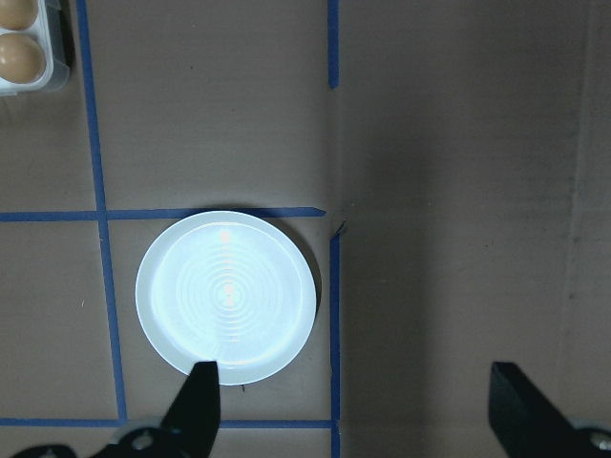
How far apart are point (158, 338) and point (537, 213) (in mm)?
401

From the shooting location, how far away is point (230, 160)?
0.434 metres

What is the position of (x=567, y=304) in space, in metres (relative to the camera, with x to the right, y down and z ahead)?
(0.261, 0.077, 0.447)

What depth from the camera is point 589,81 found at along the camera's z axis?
1.338 ft

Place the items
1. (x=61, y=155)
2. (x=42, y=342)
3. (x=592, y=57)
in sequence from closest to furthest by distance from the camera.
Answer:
1. (x=592, y=57)
2. (x=61, y=155)
3. (x=42, y=342)

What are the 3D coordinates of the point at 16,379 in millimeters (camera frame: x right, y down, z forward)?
(-325, 166, 488)

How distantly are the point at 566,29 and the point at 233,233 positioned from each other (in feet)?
1.193

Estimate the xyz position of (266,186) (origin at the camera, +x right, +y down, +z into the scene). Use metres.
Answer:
(-0.042, -0.043, 0.438)

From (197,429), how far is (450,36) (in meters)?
0.402

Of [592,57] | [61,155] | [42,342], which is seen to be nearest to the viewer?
[592,57]

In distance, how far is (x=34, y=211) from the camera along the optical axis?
17.78 inches

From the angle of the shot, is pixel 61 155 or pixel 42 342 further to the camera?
pixel 42 342

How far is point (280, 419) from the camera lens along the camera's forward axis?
19.02 inches

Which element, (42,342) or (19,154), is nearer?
(19,154)

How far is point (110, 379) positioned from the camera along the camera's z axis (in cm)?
48.3

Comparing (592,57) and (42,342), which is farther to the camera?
(42,342)

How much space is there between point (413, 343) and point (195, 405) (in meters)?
0.378

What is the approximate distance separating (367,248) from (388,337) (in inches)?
3.85

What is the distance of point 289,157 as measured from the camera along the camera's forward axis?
43.2 cm

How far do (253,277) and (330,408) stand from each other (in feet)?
0.555

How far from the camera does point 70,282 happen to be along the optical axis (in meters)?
0.464

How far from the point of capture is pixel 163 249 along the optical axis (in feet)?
1.449

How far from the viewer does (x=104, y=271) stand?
1.510 ft
